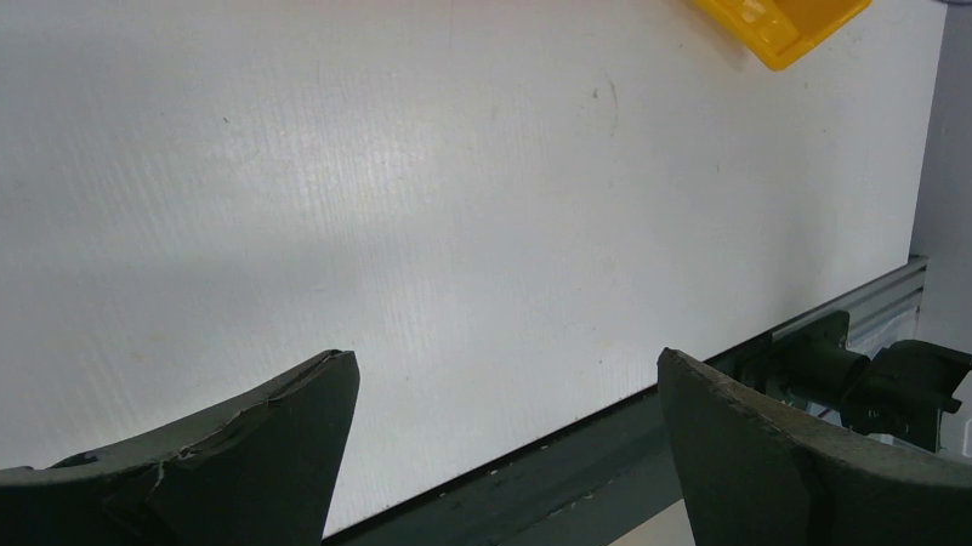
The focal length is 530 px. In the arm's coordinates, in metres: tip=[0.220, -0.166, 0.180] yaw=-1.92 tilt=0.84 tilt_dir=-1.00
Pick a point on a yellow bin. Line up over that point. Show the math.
Yellow bin: at (780, 27)
Spot straight below the gripper: (336, 264)
Offset right in the image ≈ 0.295 m
Offset up in the image ≈ 0.142 m
Image right, in the arm's axes = (cos(yaw), sin(yaw)) = (cos(-1.92), sin(-1.92)) = (-0.342, -0.940)
Image up, in the arm's axes = (-sin(yaw), cos(yaw)) = (0.940, -0.342)
Move = offset right * image right + offset up * image up = 0.295 * (-0.342, -0.940) + 0.142 * (0.940, -0.342) = (0.033, -0.326) m
New position = tip + move = (0.220, -0.166) + (0.033, -0.326) = (0.253, -0.492) m
Distance to move = sqrt(0.033^2 + (-0.326)^2) = 0.328 m
Lined up to begin with (within 0.02 m)? 0.328 >= 0.02, so no
